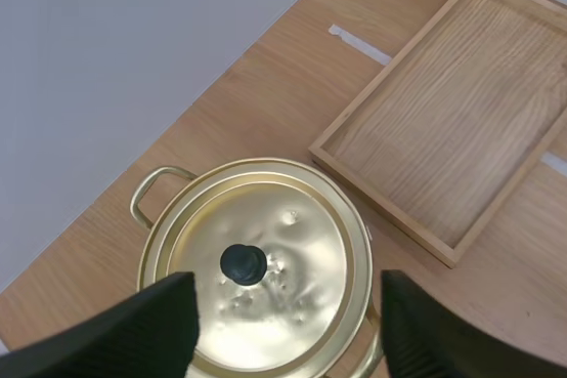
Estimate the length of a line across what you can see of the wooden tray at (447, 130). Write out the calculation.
Physical span ≈ 15.8 cm
Edge pixels: (405, 47), (540, 155)
Span in the image = √((540 − 405)² + (155 − 47)²) = 173 px
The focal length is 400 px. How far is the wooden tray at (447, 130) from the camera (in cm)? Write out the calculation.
Depth = focal length × physical span ÷ span in the image = 400 × 15.8 ÷ 173 = 36.5 cm
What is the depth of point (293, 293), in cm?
27.0
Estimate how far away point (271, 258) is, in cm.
27.9
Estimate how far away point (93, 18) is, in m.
0.389
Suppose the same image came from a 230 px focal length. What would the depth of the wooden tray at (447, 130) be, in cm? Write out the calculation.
Depth = focal length × physical span ÷ span in the image = 230 × 15.8 ÷ 173 = 21.0 cm
